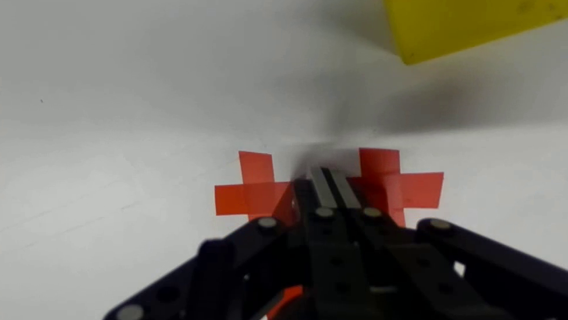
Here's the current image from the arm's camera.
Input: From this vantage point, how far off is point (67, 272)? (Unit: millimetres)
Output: about 276 millimetres
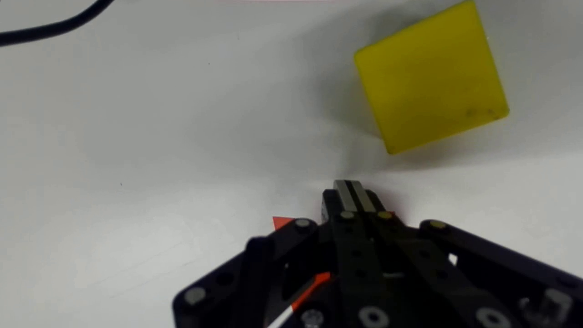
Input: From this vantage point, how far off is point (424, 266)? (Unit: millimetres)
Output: about 90 millimetres
